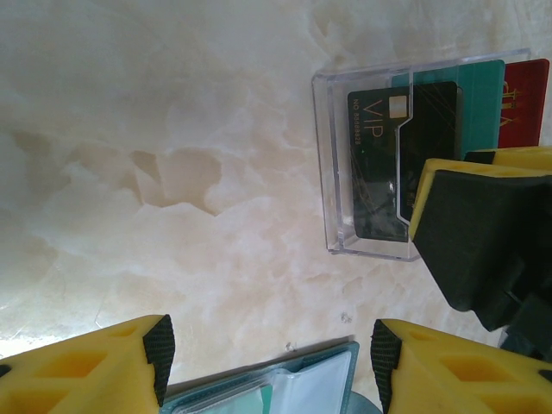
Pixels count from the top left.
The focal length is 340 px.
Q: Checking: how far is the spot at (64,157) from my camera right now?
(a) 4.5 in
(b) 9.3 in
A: a
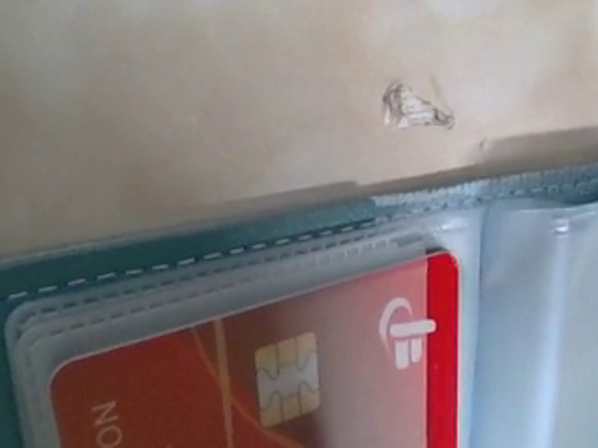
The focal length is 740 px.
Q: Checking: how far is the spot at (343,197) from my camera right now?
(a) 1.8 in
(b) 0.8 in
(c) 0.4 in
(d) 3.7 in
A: d
